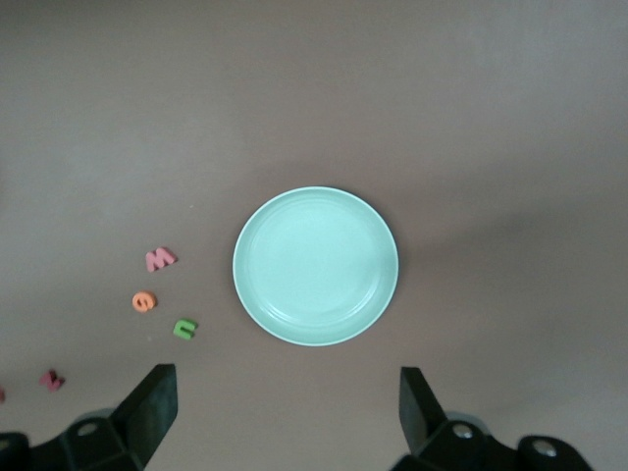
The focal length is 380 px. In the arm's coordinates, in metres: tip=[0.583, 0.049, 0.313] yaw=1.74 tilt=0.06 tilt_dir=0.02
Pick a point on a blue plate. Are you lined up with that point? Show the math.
Blue plate: at (317, 260)
Where the gripper would land: (307, 241)
Gap right in the picture ≈ 0.012 m
Gap up in the picture ≈ -0.024 m
Picture right, in the arm's axes = (cos(yaw), sin(yaw)) = (cos(1.74), sin(1.74)) = (-0.168, 0.986)
Picture up, in the arm's axes = (-sin(yaw), cos(yaw)) = (-0.986, -0.168)
Move = gap right × picture right + gap up × picture up = 0.012 × (-0.168, 0.986) + (-0.024) × (-0.986, -0.168) = (0.022, 0.016) m
New position = tip + move = (0.583, 0.049) + (0.022, 0.016) = (0.605, 0.065) m
Length of the move = √(0.022² + 0.016²) = 0.027 m
Lined up (within 0.02 m)? 0.027 ≥ 0.02, so no
